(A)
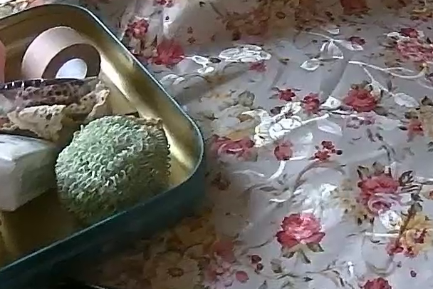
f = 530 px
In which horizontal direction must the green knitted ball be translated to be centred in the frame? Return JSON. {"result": "right"}
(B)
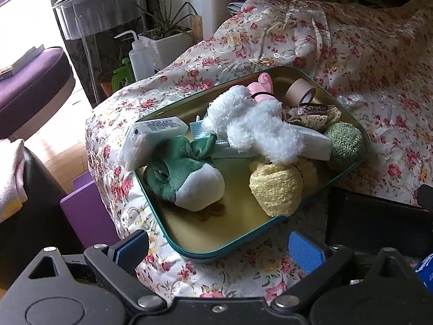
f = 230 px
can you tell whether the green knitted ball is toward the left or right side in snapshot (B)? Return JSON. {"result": "right"}
